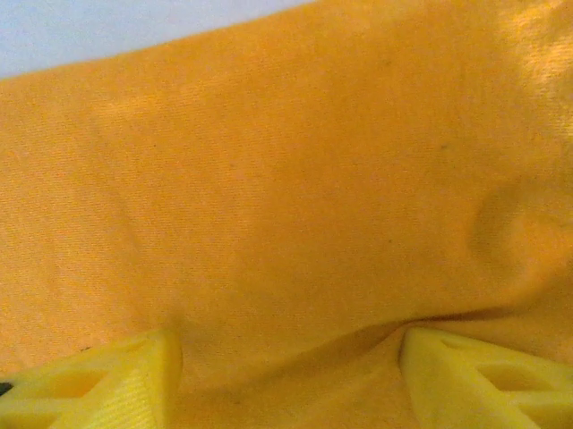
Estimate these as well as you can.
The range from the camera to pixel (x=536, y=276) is 0.078 metres.
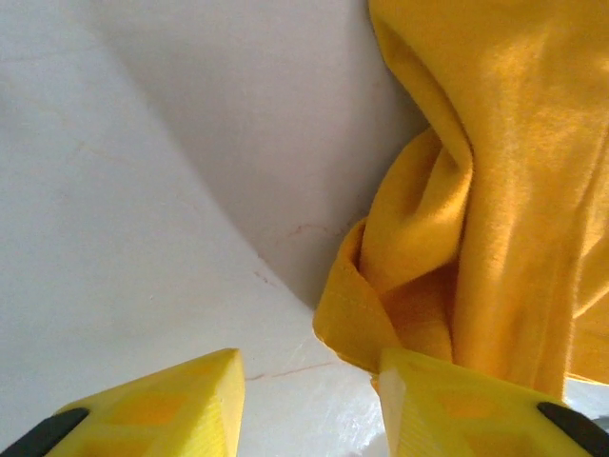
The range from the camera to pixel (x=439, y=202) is 0.085 metres.
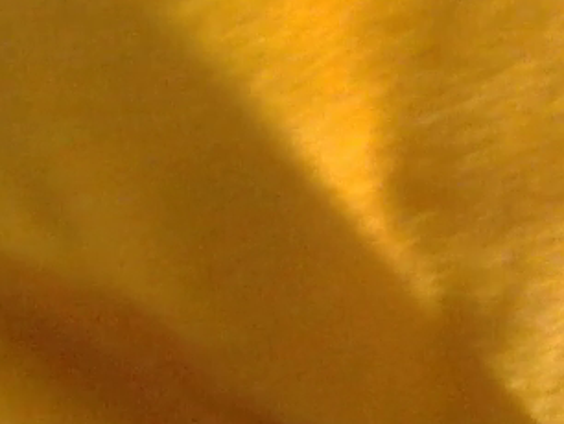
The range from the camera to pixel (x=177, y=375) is 0.078 metres.
